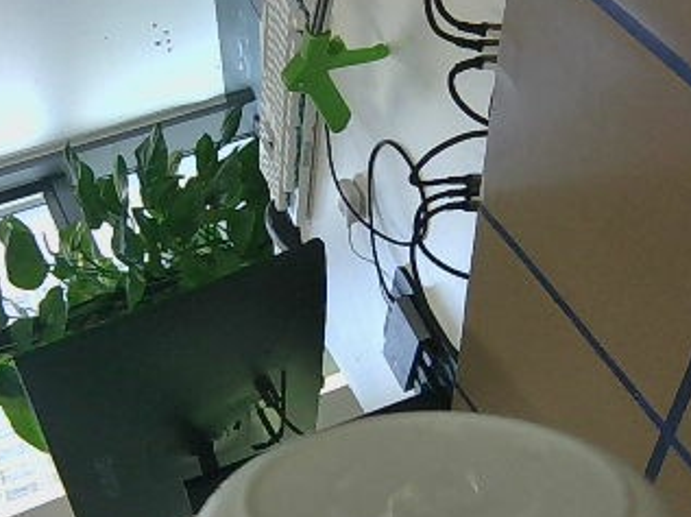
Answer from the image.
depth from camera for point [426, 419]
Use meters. approx. 0.160 meters
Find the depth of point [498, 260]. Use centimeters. approx. 80.5 centimeters
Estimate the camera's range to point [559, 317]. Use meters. approx. 0.745 meters
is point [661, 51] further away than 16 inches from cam yes
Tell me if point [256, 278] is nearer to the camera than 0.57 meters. no
